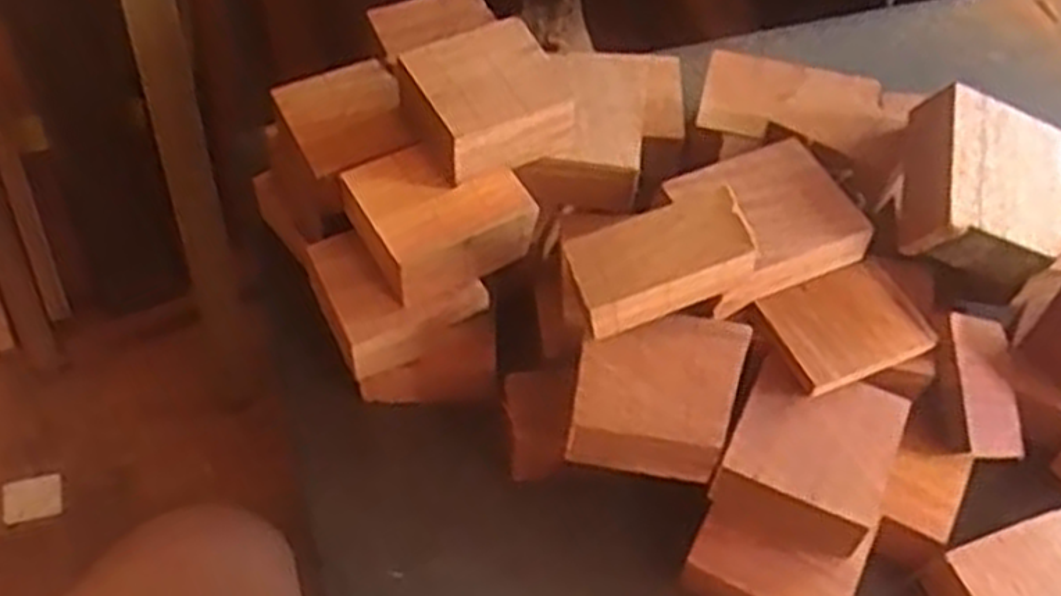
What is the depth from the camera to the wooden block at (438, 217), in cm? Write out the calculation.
Edge pixels: (364, 245), (520, 180)
Physical span across the view: about 6.8 cm
Span in the image = sqrt((520 - 364)^2 + (245 - 180)^2) = 169 px
Focal length: about 1070 px
Distance = focal length * physical span / span in the image = 1070 * 6.8 / 169 = 43.1 cm
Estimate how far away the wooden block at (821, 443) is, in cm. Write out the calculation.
Edge pixels: (856, 383), (798, 545)
Physical span across the view: about 6.5 cm
Span in the image = sqrt((856 - 798)^2 + (545 - 383)^2) = 172 px
Distance = focal length * physical span / span in the image = 1070 * 6.5 / 172 = 40.4 cm
